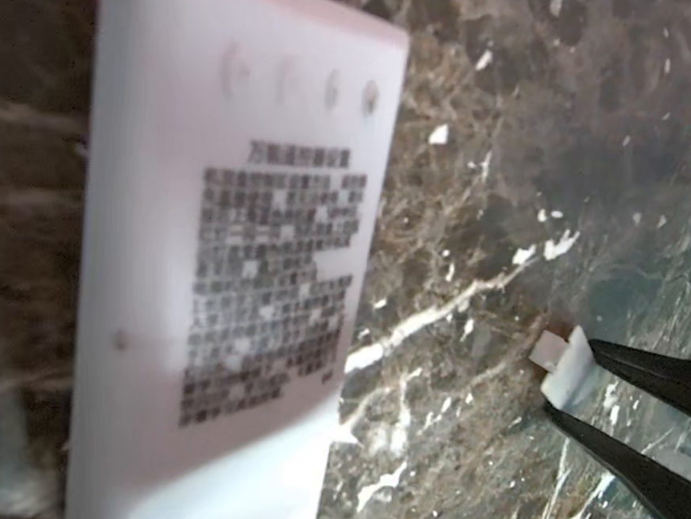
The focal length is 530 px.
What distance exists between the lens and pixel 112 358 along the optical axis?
7.7cm

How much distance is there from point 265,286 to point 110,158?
0.031 metres

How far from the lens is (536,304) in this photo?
186 millimetres

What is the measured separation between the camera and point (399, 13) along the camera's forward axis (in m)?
0.107

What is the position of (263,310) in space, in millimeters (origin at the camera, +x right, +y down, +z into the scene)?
(-14, 8, 90)

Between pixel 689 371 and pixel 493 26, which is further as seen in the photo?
pixel 689 371

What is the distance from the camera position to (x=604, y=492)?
31.7 cm

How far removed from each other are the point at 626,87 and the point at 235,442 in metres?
0.161

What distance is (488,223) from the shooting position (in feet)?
0.495

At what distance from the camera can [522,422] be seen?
8.25 inches

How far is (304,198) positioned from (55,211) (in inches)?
1.50

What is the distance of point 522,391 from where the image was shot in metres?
0.201

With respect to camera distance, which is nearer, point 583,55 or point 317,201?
point 317,201

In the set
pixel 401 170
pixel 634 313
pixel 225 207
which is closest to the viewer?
pixel 225 207

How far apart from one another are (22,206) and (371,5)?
0.069m

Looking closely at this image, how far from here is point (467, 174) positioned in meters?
0.138

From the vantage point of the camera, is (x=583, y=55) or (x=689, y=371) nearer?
(x=583, y=55)

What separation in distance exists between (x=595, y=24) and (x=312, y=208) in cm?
11.2

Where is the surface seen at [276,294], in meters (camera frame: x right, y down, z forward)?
(-0.012, 0.005, 0.092)

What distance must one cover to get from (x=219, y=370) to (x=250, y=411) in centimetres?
1.2

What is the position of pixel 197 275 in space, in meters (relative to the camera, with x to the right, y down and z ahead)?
(-0.022, 0.002, 0.079)

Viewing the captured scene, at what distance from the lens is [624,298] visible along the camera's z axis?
0.239 m

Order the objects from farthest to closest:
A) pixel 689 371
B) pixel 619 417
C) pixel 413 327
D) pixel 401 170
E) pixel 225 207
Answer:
pixel 619 417, pixel 689 371, pixel 413 327, pixel 401 170, pixel 225 207
